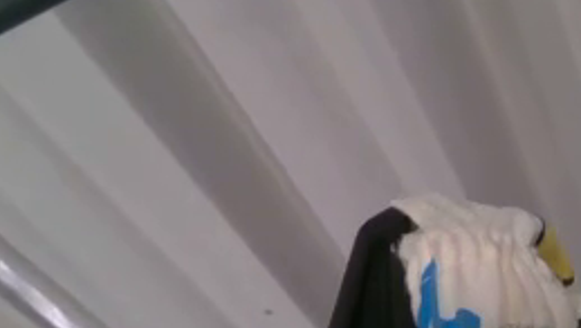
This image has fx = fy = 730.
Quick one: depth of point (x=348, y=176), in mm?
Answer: Maybe 1102 millimetres.
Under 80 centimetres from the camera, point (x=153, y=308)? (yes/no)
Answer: No.
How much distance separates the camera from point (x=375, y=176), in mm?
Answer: Around 1067 millimetres.
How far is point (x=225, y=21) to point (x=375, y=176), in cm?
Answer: That's roughly 30.3 centimetres.
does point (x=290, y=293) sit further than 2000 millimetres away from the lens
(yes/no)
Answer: No.
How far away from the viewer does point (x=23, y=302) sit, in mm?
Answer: Roughly 1354 millimetres from the viewpoint.
